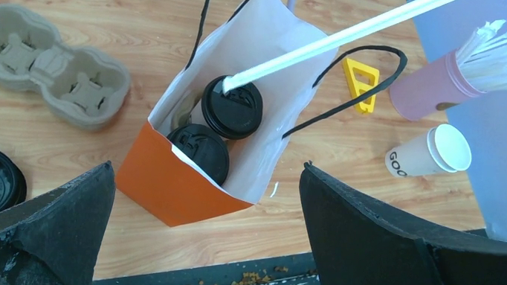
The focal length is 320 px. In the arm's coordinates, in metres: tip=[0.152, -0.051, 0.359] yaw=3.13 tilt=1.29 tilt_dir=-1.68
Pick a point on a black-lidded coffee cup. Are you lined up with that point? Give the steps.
Black-lidded coffee cup: at (194, 138)
Where the gripper would land if it went straight down: (125, 231)
Offset right in the picture ≈ 0.057 m
Offset up in the picture ≈ 0.100 m
Picture right, in the arm's axes = (cos(yaw), sin(yaw)) = (cos(3.13), sin(3.13)) = (-1.000, 0.012)
Picture up, in the arm's axes = (-sin(yaw), cos(yaw)) = (-0.012, -1.000)
Move = offset right × picture right + offset up × picture up = 0.057 × (-1.000, 0.012) + 0.100 × (-0.012, -1.000) = (-0.058, -0.099) m
Target = tip + move = (0.152, -0.051) + (-0.058, -0.099) = (0.094, -0.150) m
Length of the move = √((-0.058)² + (-0.099)²) = 0.115 m
Lined up (within 0.02 m)? 0.115 ≥ 0.02, so no
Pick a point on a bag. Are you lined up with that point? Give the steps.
Bag: at (163, 181)
Where the gripper would land if it went straight down: (125, 231)
Offset right in the picture ≈ 0.016 m
Offset up in the picture ≈ 0.034 m
Picture right, in the arm's axes = (cos(yaw), sin(yaw)) = (cos(3.13), sin(3.13)) = (-1.000, 0.012)
Picture up, in the arm's axes = (-sin(yaw), cos(yaw)) = (-0.012, -1.000)
Move = offset right × picture right + offset up × picture up = 0.016 × (-1.000, 0.012) + 0.034 × (-0.012, -1.000) = (-0.016, -0.034) m
Target = tip + move = (0.152, -0.051) + (-0.016, -0.034) = (0.136, -0.085) m
Length of the move = √((-0.016)² + (-0.034)²) = 0.038 m
Lined up (within 0.02 m)? 0.038 ≥ 0.02, so no
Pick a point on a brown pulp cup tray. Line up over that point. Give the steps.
Brown pulp cup tray: at (13, 47)
Where the gripper would land if it went straight down: (125, 231)
Offset right in the picture ≈ -0.188 m
Offset up in the picture ≈ 0.241 m
Picture right, in the arm's axes = (cos(yaw), sin(yaw)) = (cos(3.13), sin(3.13)) = (-1.000, 0.012)
Picture up, in the arm's axes = (-sin(yaw), cos(yaw)) = (-0.012, -1.000)
Move = offset right × picture right + offset up × picture up = -0.188 × (-1.000, 0.012) + 0.241 × (-0.012, -1.000) = (0.185, -0.243) m
Target = tip + move = (0.152, -0.051) + (0.185, -0.243) = (0.337, -0.294) m
Length of the move = √(0.185² + (-0.243)²) = 0.305 m
Already lined up (within 0.02 m)? 0.305 ≥ 0.02, so no
